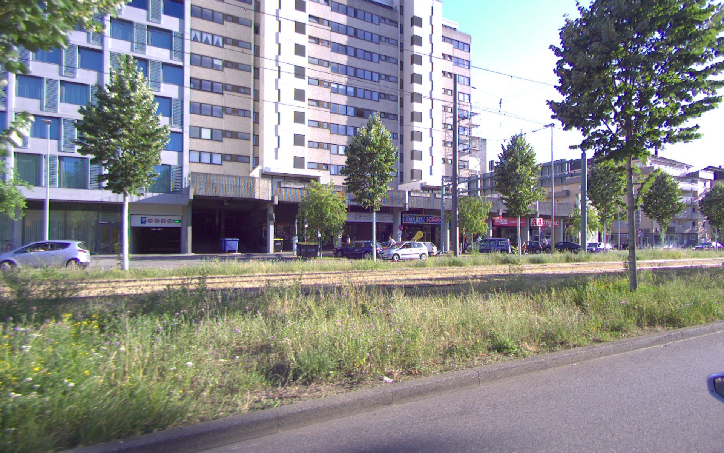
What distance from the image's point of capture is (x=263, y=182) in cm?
3365

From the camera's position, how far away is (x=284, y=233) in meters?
42.5

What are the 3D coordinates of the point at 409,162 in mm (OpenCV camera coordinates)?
(6647, -9511, 55297)

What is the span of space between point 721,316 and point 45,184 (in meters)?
31.0

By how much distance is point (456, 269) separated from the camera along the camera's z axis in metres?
14.4

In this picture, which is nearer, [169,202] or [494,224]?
[169,202]

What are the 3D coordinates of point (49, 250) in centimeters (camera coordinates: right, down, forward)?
(-1536, 100, 1811)

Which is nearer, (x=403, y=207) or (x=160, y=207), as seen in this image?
(x=160, y=207)

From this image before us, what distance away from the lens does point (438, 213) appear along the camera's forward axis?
45892 mm

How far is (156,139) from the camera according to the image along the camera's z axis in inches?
519

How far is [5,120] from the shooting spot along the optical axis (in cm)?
325

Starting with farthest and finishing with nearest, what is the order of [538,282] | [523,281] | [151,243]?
1. [151,243]
2. [523,281]
3. [538,282]

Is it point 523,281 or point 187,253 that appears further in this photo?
point 187,253

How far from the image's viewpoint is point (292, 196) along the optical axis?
1402 inches

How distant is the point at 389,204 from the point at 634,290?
37112mm

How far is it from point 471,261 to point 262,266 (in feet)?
34.1

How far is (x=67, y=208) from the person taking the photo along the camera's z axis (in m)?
36.3

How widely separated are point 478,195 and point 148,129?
32054mm

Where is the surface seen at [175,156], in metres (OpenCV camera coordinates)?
(-16.37, -6.10, 32.18)

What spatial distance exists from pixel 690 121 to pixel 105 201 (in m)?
37.4

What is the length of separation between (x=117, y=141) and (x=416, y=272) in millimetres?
10748

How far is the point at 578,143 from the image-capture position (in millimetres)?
7979

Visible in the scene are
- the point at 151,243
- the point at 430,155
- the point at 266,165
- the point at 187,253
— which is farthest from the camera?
the point at 430,155
